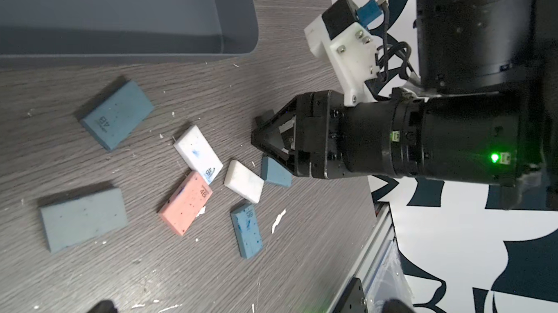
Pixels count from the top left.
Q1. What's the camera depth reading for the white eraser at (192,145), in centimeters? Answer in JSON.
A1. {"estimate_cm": 23.0}

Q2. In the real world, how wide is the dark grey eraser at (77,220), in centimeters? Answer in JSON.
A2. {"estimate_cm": 2.4}

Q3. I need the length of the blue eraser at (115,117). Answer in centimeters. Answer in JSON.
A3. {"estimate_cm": 4.6}

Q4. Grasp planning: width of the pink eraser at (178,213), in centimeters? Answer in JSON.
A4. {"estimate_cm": 2.6}

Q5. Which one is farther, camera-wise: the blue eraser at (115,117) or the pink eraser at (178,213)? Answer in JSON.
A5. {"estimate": "pink eraser"}

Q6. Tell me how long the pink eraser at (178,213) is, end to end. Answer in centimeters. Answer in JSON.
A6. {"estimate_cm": 4.6}

